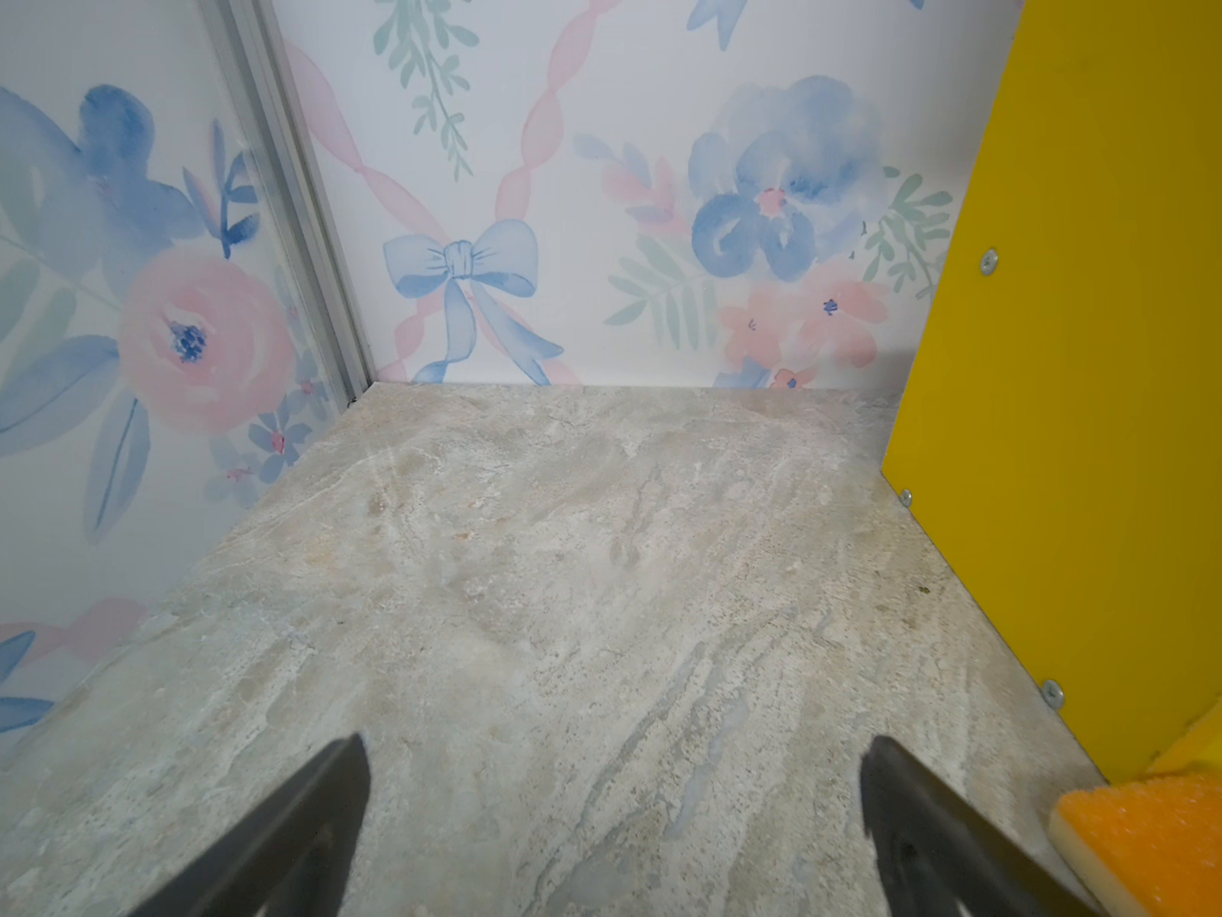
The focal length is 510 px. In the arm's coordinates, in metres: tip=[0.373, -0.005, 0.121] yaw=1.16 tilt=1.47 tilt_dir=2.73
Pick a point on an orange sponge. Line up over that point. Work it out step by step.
Orange sponge: at (1191, 845)
Where the gripper would land: below the picture
Gap right in the picture ≈ 0.177 m
Gap up in the picture ≈ 0.022 m
Picture right, in the arm's axes = (cos(yaw), sin(yaw)) = (cos(1.16), sin(1.16)) = (0.399, 0.917)
Picture up, in the arm's axes = (-sin(yaw), cos(yaw)) = (-0.917, 0.399)
Move = gap right × picture right + gap up × picture up = 0.177 × (0.399, 0.917) + 0.022 × (-0.917, 0.399) = (0.050, 0.171) m
Goal = tip + move = (0.373, -0.005) + (0.050, 0.171) = (0.423, 0.166) m
Length of the move = √(0.050² + 0.171²) = 0.178 m
Already lined up (within 0.02 m)? 0.178 ≥ 0.02, so no
